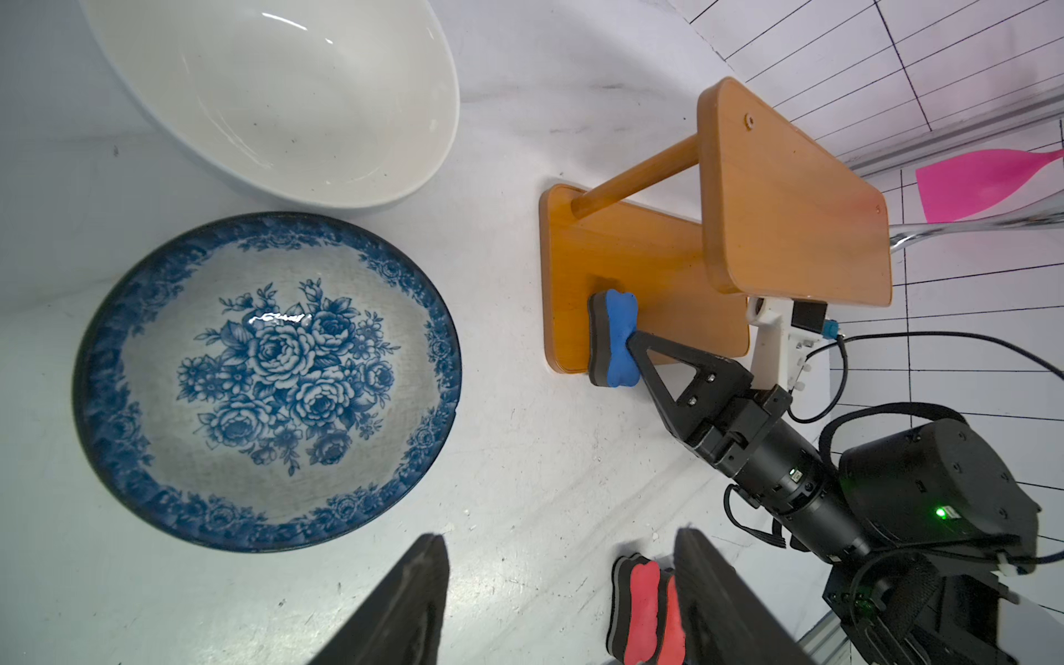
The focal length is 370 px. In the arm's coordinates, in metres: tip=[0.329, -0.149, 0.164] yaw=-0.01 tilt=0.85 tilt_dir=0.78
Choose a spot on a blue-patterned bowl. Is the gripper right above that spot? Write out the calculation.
Blue-patterned bowl: pixel (267, 377)
Where the gripper would land: (417, 470)
Gap right in the picture ≈ -0.054 m
Gap up in the picture ≈ 0.039 m
Picture right, in the arm's axes = (cos(yaw), sin(yaw)) = (cos(-0.01), sin(-0.01)) = (1.000, -0.010)
Picture up, in the arm's axes = (-sin(yaw), cos(yaw)) = (0.010, 1.000)
Move = gap right * picture right + gap up * picture up = -0.054 * (1.000, -0.010) + 0.039 * (0.010, 1.000) = (-0.054, 0.040) m
Goal = tip + move = (0.329, -0.149) + (-0.054, 0.040) = (0.275, -0.109) m
Length of the move = sqrt((-0.054)^2 + 0.040^2) = 0.067 m
Lined up (within 0.02 m)? 0.067 >= 0.02, so no
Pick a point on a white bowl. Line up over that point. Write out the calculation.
White bowl: pixel (308, 95)
Where the gripper would land: (417, 470)
Gap right in the picture ≈ -0.046 m
Gap up in the picture ≈ 0.176 m
Picture right, in the arm's axes = (cos(yaw), sin(yaw)) = (cos(-0.01), sin(-0.01)) = (1.000, -0.010)
Picture up, in the arm's axes = (-sin(yaw), cos(yaw)) = (0.010, 1.000)
Move = gap right * picture right + gap up * picture up = -0.046 * (1.000, -0.010) + 0.176 * (0.010, 1.000) = (-0.044, 0.176) m
Goal = tip + move = (0.329, -0.149) + (-0.044, 0.176) = (0.285, 0.027) m
Length of the move = sqrt((-0.044)^2 + 0.176^2) = 0.181 m
Lined up before moving (within 0.02 m)? 0.181 >= 0.02, so no
